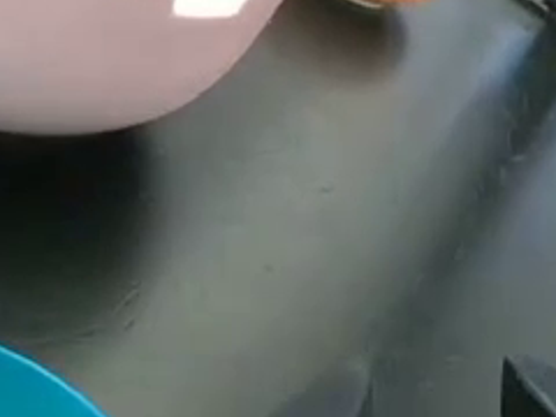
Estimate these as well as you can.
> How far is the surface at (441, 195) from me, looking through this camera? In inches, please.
15.0 in
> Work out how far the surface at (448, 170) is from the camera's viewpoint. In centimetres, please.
40.3 cm
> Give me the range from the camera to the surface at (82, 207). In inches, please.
10.6 in
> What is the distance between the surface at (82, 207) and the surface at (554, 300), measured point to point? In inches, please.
8.8 in
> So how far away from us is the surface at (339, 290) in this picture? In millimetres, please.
295 mm
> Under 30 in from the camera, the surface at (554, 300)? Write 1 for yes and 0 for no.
1
